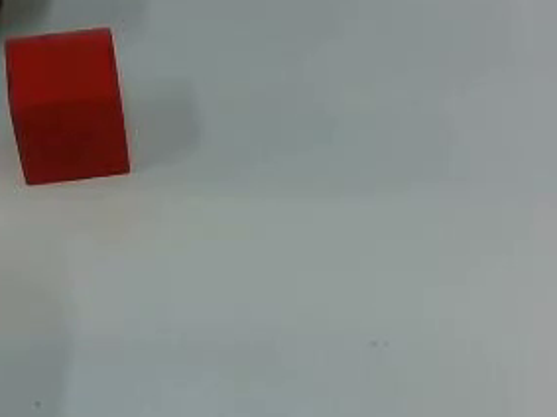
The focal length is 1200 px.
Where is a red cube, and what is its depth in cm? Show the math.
Pixel: (61, 75)
Opposite edges: (57, 33), (75, 179)
Span in the image = √((75 − 57)² + (179 − 33)²) = 147 px
True span ≈ 6.7 cm
Depth = focal length × true span ÷ span in the image = 1200 × 6.7 ÷ 147 = 54.7 cm
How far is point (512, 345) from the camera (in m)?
0.483
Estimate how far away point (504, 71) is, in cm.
59.2
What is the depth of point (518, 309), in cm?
49.5
